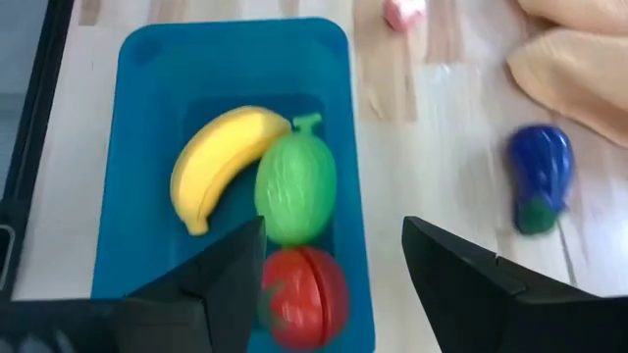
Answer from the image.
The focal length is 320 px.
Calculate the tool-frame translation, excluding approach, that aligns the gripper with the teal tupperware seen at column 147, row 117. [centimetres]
Left: 11.0 cm, then up: 2.1 cm
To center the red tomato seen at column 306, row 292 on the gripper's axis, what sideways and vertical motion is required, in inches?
Left: 0.5 in, then down: 2.0 in
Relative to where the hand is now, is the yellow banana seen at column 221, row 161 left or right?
Left
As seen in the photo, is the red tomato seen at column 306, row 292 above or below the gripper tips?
Below
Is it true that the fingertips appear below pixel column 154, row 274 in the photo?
No
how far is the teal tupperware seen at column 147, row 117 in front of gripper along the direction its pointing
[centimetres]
Around 9.6 cm
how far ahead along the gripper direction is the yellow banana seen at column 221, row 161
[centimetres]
Around 8.8 cm
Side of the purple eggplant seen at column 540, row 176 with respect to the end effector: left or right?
Right
